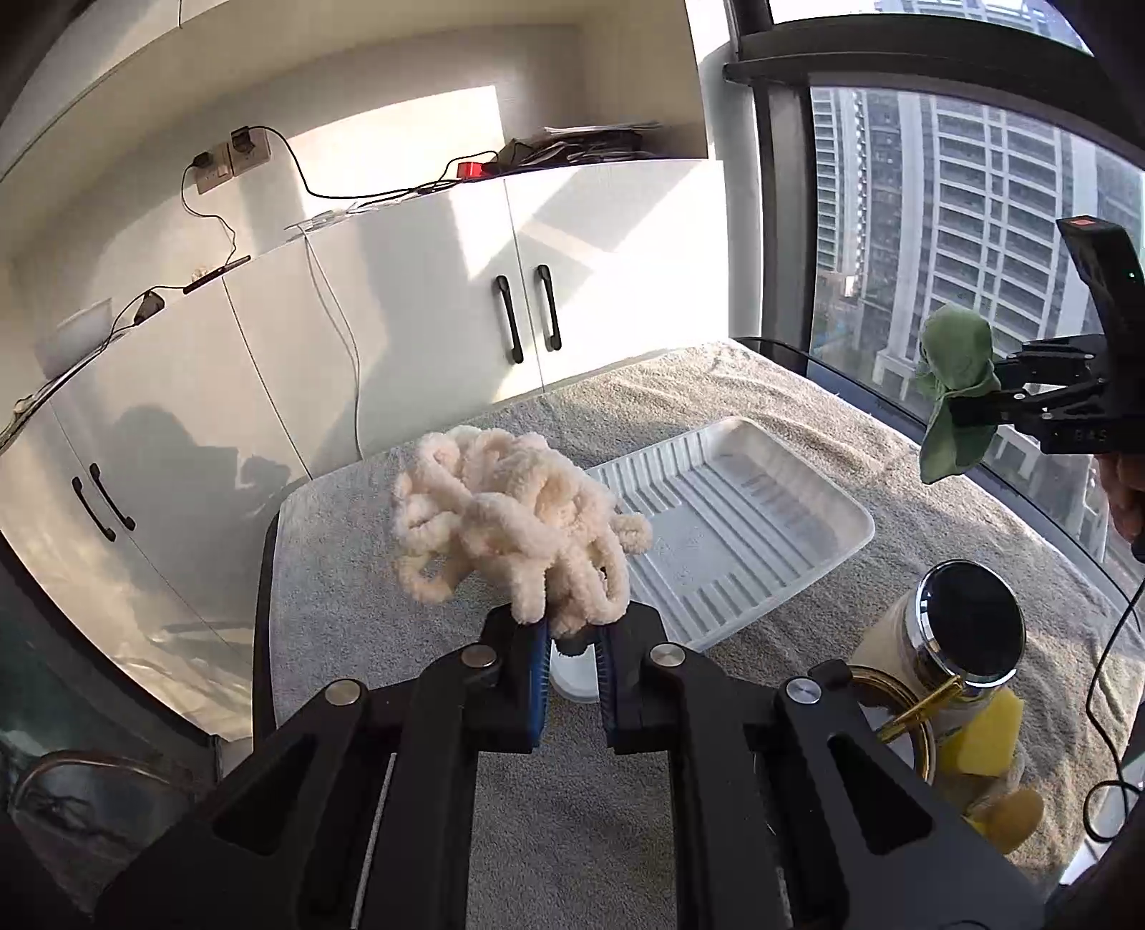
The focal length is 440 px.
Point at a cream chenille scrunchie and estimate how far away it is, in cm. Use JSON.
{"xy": [494, 501], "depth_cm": 8.7}
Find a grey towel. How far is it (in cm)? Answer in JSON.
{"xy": [570, 821], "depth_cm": 18.9}
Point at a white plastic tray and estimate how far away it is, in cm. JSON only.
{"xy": [749, 524], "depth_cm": 35.2}
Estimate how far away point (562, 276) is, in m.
0.593
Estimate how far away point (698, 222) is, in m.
0.634
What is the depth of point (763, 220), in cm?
64.4
